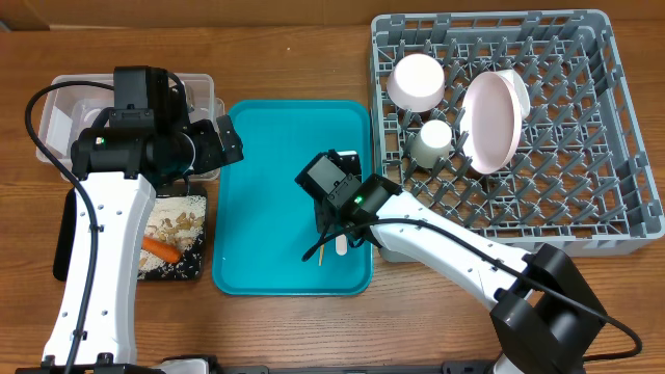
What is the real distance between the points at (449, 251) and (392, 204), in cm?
9.8
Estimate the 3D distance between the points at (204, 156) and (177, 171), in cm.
4.9
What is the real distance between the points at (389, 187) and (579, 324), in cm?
24.7
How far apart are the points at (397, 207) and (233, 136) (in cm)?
25.5
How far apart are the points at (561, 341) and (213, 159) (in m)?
0.465
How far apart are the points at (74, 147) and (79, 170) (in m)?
0.042
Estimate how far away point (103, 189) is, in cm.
45.1
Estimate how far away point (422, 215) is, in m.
0.535
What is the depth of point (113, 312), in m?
0.408
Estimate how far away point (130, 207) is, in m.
0.450
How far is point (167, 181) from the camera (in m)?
0.661
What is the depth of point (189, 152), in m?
0.614
